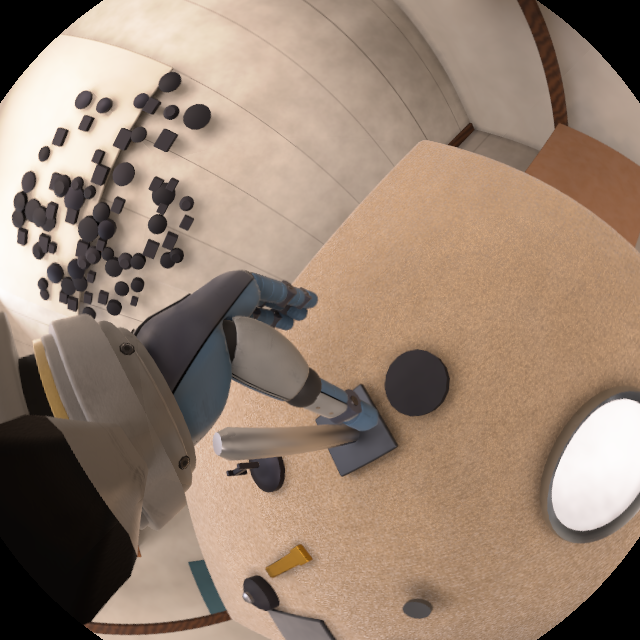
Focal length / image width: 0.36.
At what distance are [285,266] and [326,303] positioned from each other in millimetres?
899

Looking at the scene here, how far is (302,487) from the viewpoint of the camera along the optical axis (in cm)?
32.8

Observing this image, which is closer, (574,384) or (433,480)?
(574,384)

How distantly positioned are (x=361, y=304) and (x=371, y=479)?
0.26 meters

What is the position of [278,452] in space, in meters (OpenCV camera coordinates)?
(-0.038, 0.120, 0.186)

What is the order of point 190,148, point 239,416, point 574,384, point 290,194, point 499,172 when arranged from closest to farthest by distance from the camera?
point 574,384
point 499,172
point 239,416
point 190,148
point 290,194

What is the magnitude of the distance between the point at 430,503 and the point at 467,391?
145 millimetres

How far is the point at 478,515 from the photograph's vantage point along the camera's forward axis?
0.495 ft

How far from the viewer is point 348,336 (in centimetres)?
35.9

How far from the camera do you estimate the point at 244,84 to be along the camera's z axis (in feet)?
1.76

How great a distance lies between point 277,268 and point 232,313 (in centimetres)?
120.1

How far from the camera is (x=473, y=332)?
231mm

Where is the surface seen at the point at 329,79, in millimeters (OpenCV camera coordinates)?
(41, -1029, 614)

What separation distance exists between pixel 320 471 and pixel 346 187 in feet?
3.85

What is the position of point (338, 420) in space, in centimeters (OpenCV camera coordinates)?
(0.9, 5.1, 11.0)

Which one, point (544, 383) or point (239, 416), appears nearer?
point (544, 383)

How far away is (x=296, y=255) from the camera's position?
122.7 centimetres

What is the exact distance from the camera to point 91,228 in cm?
57.0

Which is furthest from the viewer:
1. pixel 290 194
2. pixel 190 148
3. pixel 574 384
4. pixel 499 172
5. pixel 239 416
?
pixel 290 194

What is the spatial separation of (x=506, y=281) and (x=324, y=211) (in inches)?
41.08

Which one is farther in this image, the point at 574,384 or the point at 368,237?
the point at 368,237

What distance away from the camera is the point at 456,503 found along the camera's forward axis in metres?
0.17

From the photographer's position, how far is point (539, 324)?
0.17m
